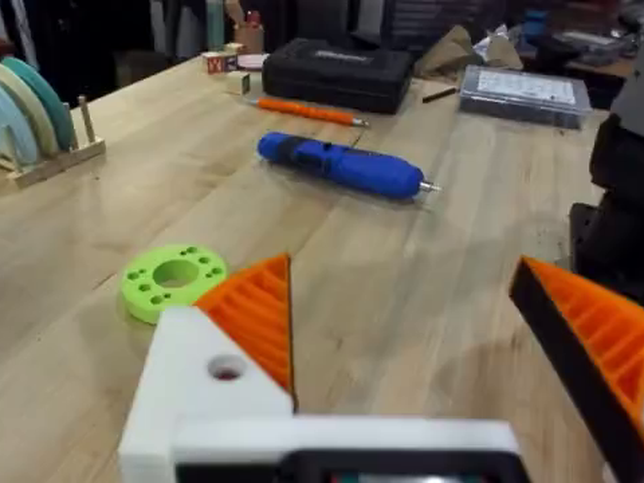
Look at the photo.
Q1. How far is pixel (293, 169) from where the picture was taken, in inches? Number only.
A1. 24.1

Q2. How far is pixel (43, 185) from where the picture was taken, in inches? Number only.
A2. 21.2

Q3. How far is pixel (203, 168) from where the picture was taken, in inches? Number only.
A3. 23.6

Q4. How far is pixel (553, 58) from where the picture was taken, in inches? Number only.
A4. 55.1

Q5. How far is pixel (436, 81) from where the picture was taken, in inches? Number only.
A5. 37.7

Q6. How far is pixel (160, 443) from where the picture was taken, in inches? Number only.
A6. 4.2

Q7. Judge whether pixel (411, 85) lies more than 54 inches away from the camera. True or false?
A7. false

